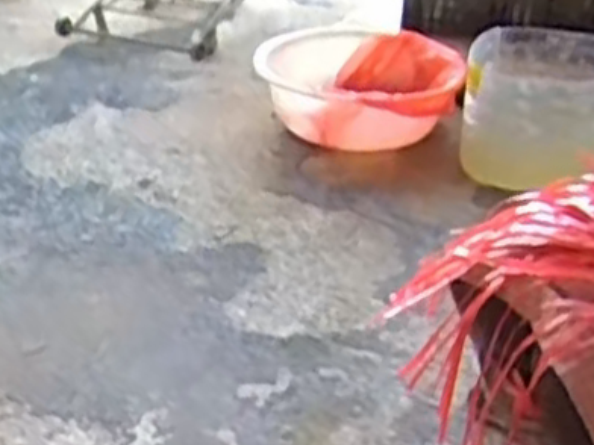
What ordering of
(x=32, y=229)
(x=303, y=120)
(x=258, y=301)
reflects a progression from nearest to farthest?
(x=258, y=301) → (x=32, y=229) → (x=303, y=120)

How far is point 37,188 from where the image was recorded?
1536 mm

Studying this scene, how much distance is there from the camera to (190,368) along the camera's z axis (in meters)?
1.17

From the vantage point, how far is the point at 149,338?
1217 millimetres

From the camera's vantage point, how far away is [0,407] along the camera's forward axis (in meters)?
1.11

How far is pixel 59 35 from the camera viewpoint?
6.770ft

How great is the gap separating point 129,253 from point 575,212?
78.7 cm

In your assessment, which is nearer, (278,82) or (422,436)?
(422,436)

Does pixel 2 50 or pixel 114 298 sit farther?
pixel 2 50

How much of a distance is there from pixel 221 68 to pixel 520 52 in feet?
1.85

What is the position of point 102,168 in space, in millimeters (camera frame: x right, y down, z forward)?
(-309, -85, 1602)

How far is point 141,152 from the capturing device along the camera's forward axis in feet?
5.42

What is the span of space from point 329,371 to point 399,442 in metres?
0.14

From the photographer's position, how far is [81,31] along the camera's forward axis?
2070 mm

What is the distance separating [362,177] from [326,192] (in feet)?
0.28

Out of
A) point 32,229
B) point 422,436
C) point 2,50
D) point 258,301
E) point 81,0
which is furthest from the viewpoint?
point 81,0

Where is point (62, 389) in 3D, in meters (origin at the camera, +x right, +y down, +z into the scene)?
(-0.264, 0.189, 1.140)

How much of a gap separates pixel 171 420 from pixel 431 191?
2.045ft

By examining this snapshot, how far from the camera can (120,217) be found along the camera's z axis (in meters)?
1.45

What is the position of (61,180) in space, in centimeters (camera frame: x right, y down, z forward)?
(-36.3, -6.4, 155.7)

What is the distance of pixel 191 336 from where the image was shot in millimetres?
1218

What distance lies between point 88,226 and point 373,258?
40.9cm
